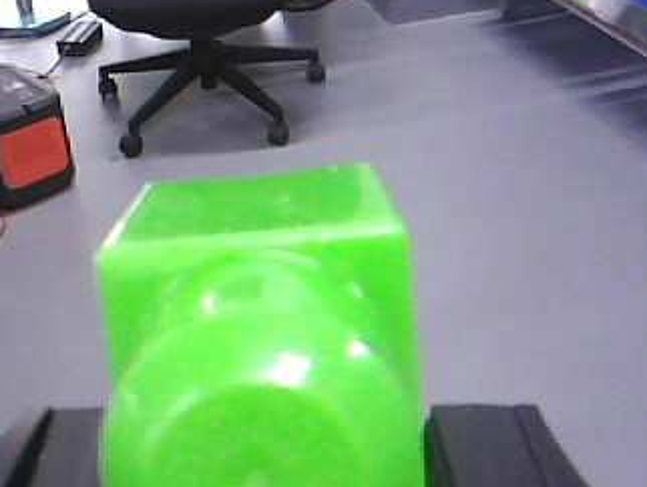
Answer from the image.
From the camera's viewpoint, the closer of the spot at pixel (645,238) and the spot at pixel (346,369) is the spot at pixel (346,369).
The spot at pixel (346,369) and the spot at pixel (645,238) are 2.14 metres apart.
Of the bright green block seen at (260,353) and the spot at pixel (320,117), the one sitting further away is the spot at pixel (320,117).
Measured point to point, the spot at pixel (29,296) and the bright green block seen at (260,353) are 2.06 metres apart.
Looking at the spot at pixel (29,296) and the spot at pixel (453,87), the camera sits closer to the spot at pixel (29,296).
